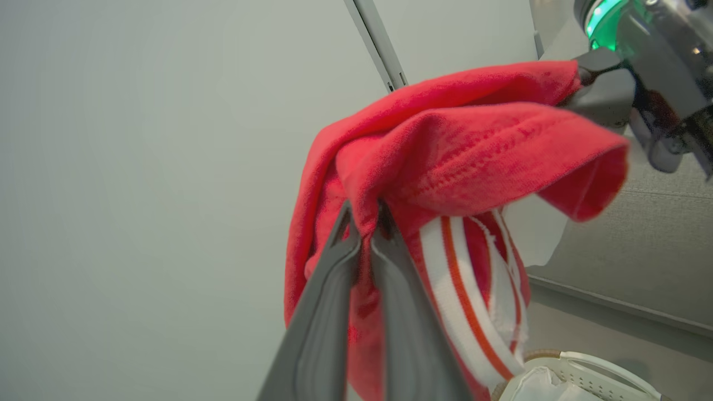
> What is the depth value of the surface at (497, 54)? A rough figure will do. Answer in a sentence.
It's 986 mm away.
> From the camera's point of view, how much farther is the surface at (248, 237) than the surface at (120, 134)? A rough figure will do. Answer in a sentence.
The surface at (248, 237) sits 138 mm further back.
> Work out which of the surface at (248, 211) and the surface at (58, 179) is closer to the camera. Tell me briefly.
The surface at (58, 179), by the look of it.
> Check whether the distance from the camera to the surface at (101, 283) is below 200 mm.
no
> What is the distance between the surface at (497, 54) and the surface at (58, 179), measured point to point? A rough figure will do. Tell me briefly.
1219 mm or so.
